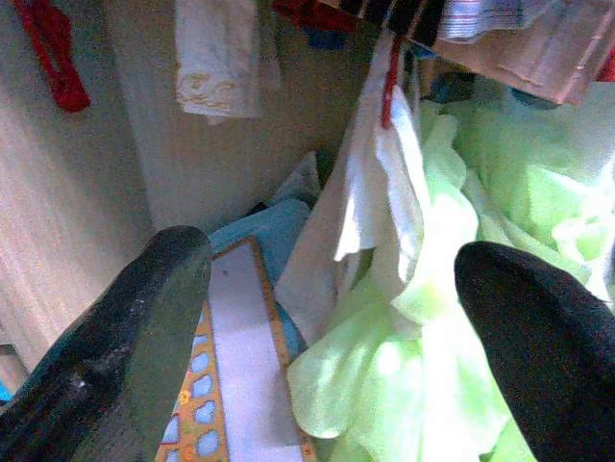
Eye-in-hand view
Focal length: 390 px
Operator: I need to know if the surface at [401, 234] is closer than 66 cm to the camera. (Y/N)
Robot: Y
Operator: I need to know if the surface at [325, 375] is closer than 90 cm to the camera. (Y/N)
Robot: Y
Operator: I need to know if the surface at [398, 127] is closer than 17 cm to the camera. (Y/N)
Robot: N
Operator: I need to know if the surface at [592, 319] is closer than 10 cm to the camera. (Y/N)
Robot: Y
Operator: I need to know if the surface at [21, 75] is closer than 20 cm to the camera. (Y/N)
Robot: N
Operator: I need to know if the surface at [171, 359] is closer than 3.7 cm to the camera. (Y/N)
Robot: N
